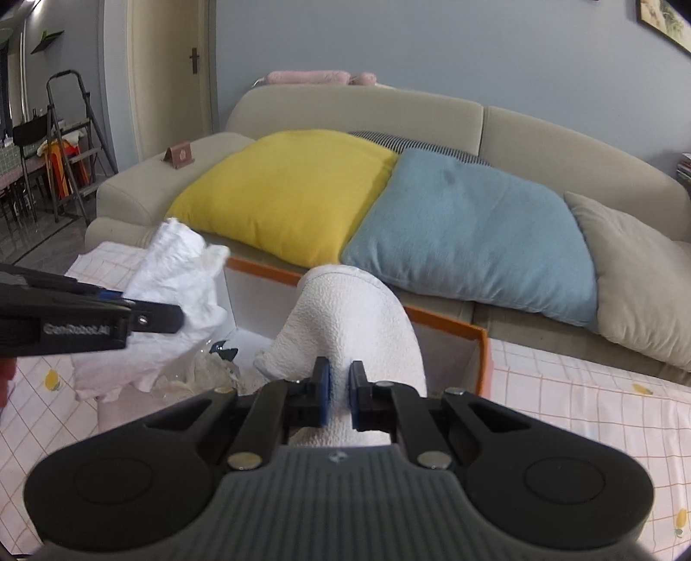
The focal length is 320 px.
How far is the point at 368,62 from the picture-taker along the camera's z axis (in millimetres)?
1046

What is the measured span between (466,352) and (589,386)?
0.780 ft

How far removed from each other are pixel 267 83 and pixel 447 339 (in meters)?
1.361

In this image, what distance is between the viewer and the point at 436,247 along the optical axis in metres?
0.448

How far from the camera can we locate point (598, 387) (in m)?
0.331

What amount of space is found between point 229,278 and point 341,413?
288 mm

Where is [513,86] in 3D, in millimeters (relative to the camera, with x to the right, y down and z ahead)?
(640, -758, 895)

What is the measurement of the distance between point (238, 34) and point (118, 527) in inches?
66.83

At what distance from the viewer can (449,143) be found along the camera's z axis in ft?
3.089

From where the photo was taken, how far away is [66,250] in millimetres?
1456

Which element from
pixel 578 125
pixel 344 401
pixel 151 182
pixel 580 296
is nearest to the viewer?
pixel 344 401

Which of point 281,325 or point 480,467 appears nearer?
point 480,467

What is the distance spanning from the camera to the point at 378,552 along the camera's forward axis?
3.5 centimetres

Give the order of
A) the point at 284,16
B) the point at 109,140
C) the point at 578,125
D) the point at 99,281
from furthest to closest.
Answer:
the point at 109,140, the point at 284,16, the point at 578,125, the point at 99,281

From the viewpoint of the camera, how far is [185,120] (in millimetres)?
2325

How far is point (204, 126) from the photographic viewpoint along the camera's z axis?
2569 mm

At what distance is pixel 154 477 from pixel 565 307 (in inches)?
20.33

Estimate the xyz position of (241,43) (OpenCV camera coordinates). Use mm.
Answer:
(-462, -1155, 1133)

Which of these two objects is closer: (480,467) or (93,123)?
(480,467)

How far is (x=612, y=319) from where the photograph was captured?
36.0cm

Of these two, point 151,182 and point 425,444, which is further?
point 151,182

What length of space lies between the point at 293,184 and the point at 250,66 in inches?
44.20

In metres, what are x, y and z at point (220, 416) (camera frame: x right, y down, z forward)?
(-0.030, 0.032, 0.074)
